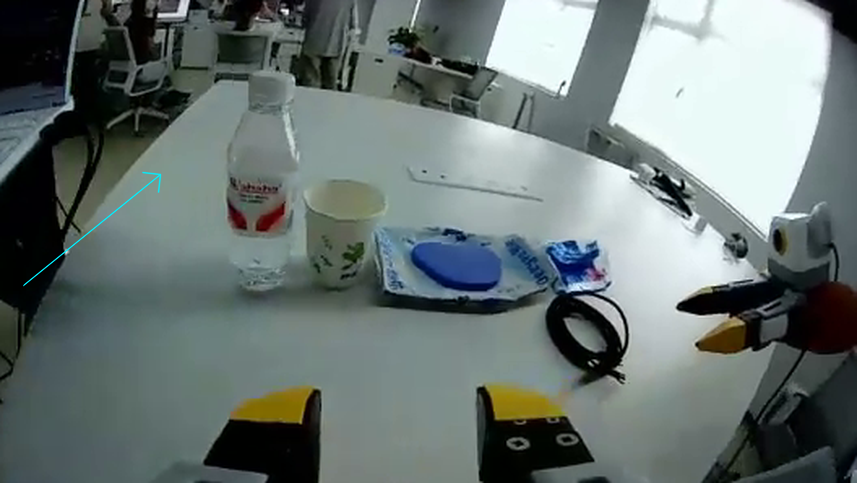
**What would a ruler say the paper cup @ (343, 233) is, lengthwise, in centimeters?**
about 9.6 cm

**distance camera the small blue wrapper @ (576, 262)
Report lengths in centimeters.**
about 43.1 cm

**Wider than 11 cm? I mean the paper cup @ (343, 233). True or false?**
false

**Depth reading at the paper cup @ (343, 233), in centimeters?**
about 26.2 cm

